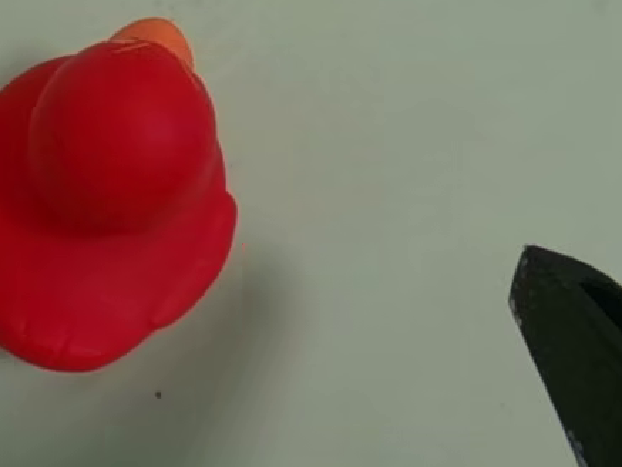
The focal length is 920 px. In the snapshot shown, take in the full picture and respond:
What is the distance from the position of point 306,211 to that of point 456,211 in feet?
0.09

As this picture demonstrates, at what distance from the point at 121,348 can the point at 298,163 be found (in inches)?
2.01

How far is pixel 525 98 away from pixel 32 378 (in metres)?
0.10

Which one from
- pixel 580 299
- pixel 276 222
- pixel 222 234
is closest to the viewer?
pixel 580 299

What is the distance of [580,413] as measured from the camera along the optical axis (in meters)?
0.12

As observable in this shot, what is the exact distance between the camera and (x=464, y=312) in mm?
179

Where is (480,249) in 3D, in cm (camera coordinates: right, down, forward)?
(3.0, 0.3, 18.1)

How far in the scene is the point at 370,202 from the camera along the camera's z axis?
174mm

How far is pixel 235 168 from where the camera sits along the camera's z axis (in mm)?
166

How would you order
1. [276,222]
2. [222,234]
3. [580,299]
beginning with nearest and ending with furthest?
[580,299]
[222,234]
[276,222]

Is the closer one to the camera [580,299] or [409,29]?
[580,299]

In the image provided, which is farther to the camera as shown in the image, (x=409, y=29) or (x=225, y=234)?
(x=409, y=29)

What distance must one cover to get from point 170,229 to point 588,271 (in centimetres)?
5.7

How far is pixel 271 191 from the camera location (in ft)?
0.55

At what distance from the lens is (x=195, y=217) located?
5.59 inches

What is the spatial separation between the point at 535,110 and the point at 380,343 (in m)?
0.05

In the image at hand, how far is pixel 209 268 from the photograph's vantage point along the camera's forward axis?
5.74 inches

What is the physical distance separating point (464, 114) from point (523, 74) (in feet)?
0.04

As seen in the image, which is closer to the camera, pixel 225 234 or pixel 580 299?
pixel 580 299

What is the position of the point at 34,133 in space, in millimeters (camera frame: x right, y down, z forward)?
(-38, -14, 124)

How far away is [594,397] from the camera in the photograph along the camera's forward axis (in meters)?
0.11

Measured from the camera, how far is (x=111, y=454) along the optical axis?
15.6 cm

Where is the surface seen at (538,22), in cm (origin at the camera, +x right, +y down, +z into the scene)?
(4.0, -3.9, 18.7)
